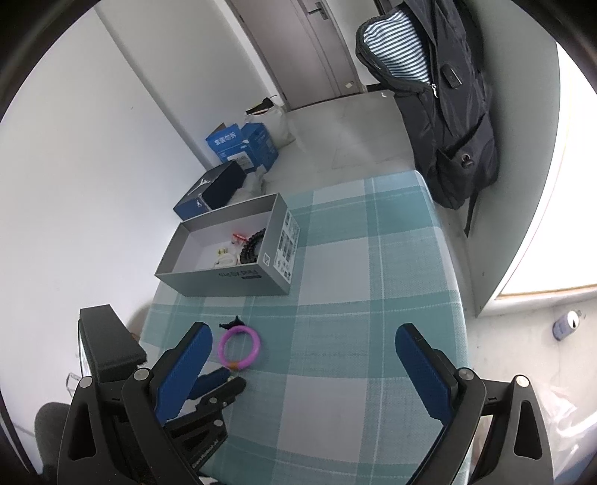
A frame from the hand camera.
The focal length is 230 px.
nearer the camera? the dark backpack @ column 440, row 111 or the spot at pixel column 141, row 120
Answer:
The dark backpack @ column 440, row 111.
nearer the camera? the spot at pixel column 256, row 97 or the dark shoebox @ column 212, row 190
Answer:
The dark shoebox @ column 212, row 190.
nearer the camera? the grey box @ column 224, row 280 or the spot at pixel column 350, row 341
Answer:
The spot at pixel column 350, row 341.
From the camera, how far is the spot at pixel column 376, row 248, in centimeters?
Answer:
23.4 centimeters.
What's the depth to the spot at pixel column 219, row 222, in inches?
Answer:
12.1 inches.
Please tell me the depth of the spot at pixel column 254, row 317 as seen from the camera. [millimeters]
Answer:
246 millimeters.
